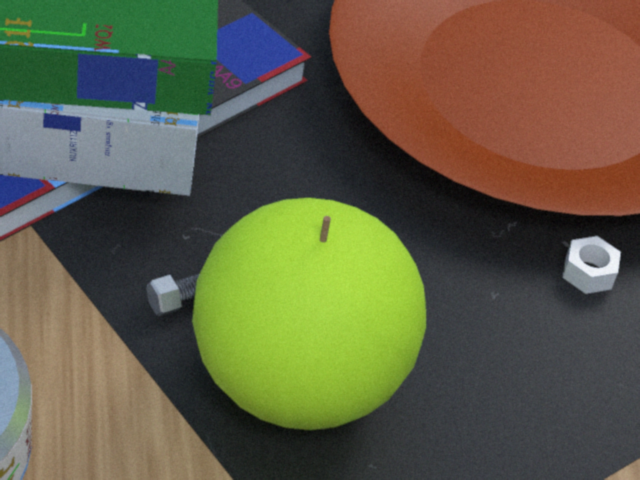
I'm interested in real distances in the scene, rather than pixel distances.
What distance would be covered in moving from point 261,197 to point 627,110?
0.17 metres

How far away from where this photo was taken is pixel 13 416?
1.786 feet

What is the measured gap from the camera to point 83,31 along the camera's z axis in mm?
613

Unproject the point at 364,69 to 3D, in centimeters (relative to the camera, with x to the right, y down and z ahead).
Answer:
(1.8, -7.1, 71.0)

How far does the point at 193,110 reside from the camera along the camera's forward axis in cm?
62.7

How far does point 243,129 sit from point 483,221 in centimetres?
10.5

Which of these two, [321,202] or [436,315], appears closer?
[321,202]

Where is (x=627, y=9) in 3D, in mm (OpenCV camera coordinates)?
(139, -104, 772)

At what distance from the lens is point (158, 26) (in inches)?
24.40

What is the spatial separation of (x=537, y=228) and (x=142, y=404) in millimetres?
182

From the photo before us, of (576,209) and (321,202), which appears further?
(576,209)

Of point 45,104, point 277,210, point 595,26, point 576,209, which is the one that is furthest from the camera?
point 595,26

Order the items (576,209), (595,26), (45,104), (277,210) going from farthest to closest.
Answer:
(595,26) > (576,209) > (45,104) > (277,210)

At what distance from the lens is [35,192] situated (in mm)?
640

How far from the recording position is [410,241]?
66.7cm

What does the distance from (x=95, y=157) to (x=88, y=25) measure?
0.167 feet

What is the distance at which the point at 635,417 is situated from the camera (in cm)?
62.1

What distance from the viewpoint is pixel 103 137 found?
62.9 cm

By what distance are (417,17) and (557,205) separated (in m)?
0.13

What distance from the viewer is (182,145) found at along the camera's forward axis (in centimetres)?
63.1

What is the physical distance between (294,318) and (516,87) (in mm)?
225

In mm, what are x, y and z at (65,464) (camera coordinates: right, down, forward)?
(-86, 76, 576)
